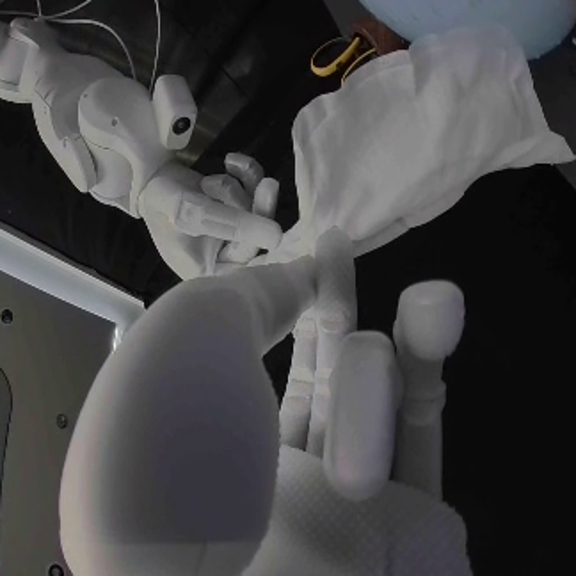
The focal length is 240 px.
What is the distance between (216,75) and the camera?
0.871 metres

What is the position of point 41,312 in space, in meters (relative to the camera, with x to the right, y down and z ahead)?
(-1.428, 0.049, 0.938)

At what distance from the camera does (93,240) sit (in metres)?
1.225

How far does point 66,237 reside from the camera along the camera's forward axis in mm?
1116

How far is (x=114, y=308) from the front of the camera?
4.864 feet

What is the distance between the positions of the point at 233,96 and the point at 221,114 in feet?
0.298

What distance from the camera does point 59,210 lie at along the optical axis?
3.196ft

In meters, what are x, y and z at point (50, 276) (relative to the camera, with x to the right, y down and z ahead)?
(-1.490, -0.127, 1.065)

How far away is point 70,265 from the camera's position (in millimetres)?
1229

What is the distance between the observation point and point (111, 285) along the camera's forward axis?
1528mm

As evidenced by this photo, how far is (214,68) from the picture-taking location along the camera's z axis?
849mm

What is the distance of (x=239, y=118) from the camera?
1.028m

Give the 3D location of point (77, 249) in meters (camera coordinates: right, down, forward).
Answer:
(-1.376, -0.262, 1.215)

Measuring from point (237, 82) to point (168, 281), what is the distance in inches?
43.65
